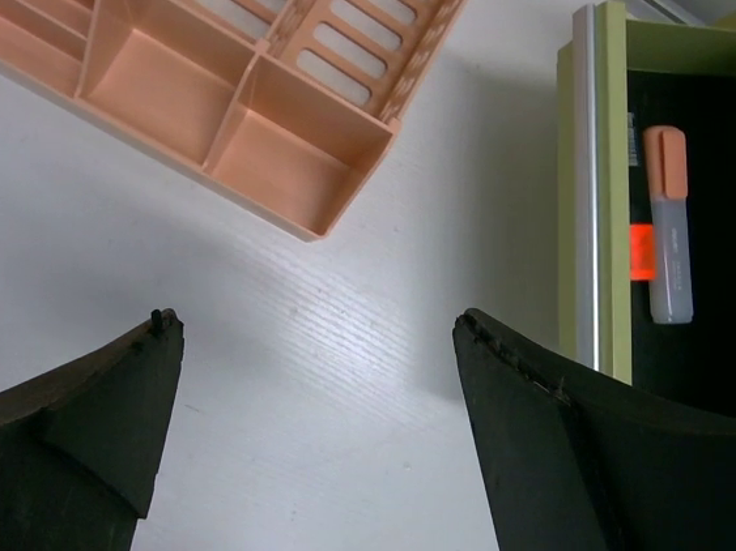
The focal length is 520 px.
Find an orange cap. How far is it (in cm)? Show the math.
Position in the image: (664, 142)
Edge pixels: (663, 125), (667, 197)
Apparent size = √((667 - 663)² + (197 - 125)²) = 72 px
True size ≈ 4.4 cm
Depth = focal length · true size / apparent size = 520 · 4.4 / 72 = 31.8 cm
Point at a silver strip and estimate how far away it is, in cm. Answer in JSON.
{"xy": [586, 16], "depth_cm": 26.1}
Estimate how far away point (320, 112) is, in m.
0.295
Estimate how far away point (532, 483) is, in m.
0.094
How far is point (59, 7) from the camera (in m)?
0.309
